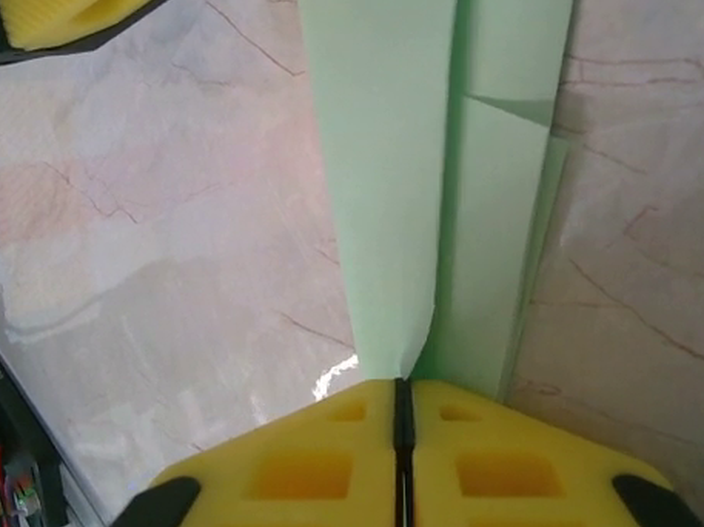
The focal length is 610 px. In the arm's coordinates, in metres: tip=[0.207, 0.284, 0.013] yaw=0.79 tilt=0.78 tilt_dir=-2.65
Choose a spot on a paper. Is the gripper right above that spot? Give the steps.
Paper: at (387, 120)
Where the gripper would land: (431, 395)
Offset right in the image ~ -0.007 m
Offset up in the image ~ 0.044 m
Image right, in the arm's axes = (cos(yaw), sin(yaw)) = (cos(0.79), sin(0.79)) = (0.704, 0.710)
Image up, in the arm's axes = (-sin(yaw), cos(yaw)) = (-0.710, 0.704)
Move = offset right * image right + offset up * image up = -0.007 * (0.704, 0.710) + 0.044 * (-0.710, 0.704) = (-0.036, 0.026) m
Goal = tip + move = (0.207, 0.284) + (-0.036, 0.026) = (0.171, 0.310) m
Distance to move = sqrt((-0.036)**2 + 0.026**2) = 0.044 m
Lined up (within 0.02 m)? 0.044 >= 0.02, so no
